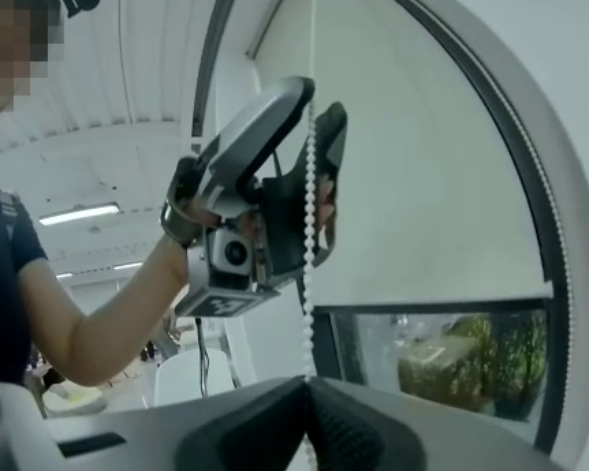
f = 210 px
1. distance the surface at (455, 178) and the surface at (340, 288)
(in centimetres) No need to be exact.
43 centimetres
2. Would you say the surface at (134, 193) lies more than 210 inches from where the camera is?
no
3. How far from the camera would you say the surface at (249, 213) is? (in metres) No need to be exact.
0.18 metres
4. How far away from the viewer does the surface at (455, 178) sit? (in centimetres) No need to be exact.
30 centimetres
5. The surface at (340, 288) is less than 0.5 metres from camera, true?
no
